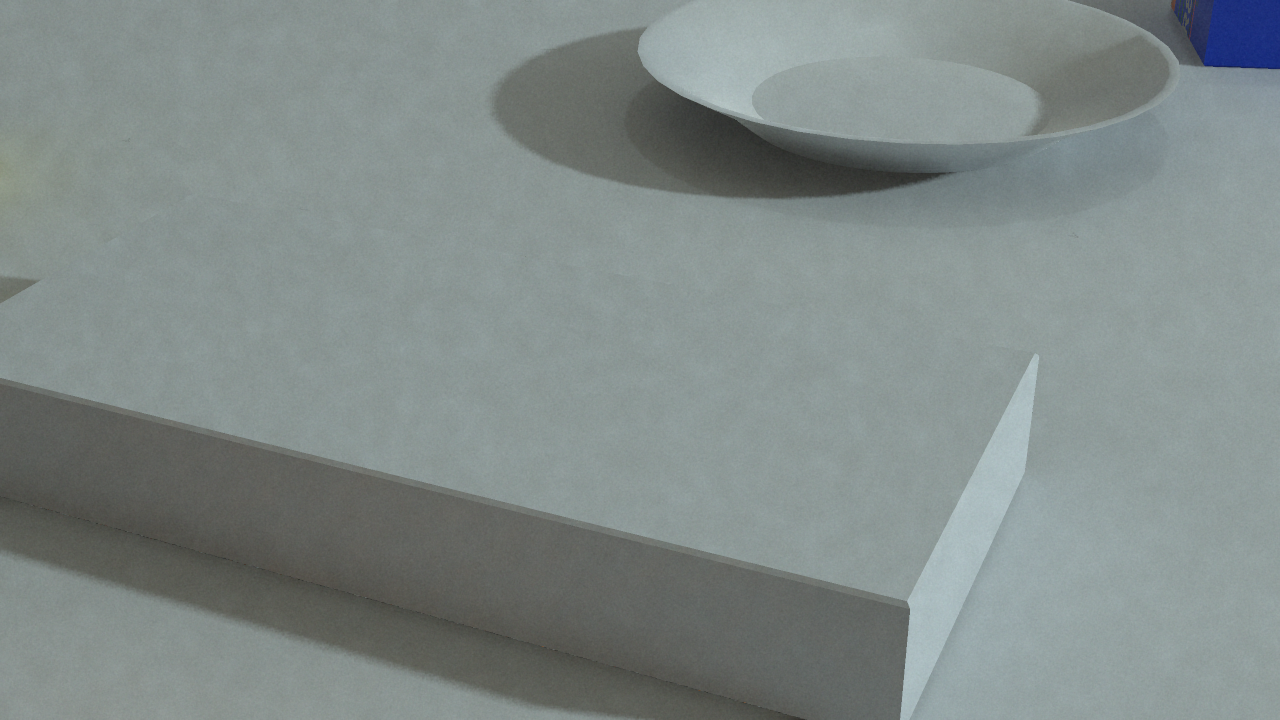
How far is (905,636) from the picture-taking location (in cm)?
27.8

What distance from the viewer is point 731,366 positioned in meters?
0.346

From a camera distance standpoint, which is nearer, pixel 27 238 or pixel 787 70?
pixel 27 238

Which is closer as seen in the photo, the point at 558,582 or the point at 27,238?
the point at 558,582

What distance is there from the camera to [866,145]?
48.8 centimetres

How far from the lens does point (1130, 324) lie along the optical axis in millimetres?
428

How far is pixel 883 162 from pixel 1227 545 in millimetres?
197

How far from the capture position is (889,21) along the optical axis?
0.612 m

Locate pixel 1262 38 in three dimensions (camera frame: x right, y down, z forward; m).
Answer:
(0.214, -0.111, 0.598)

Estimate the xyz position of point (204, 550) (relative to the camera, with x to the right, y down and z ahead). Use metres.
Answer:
(-0.085, 0.037, 0.337)

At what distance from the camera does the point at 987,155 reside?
0.504 m

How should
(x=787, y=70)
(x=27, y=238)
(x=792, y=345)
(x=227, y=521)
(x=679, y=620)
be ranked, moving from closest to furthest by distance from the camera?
(x=679, y=620), (x=227, y=521), (x=792, y=345), (x=27, y=238), (x=787, y=70)

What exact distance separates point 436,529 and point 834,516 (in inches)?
2.78

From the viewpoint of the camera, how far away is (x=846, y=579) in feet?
0.923

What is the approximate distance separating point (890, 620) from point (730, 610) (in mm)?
28

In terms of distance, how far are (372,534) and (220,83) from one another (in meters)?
0.312

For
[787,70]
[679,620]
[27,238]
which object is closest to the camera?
[679,620]

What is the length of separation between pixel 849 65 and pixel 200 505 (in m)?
0.329

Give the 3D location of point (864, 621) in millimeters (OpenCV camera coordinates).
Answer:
(36, 42, 280)

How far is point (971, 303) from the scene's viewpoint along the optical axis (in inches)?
17.26

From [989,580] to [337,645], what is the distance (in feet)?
0.403

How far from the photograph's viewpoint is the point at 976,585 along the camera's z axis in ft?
1.083

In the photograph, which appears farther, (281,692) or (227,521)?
(227,521)
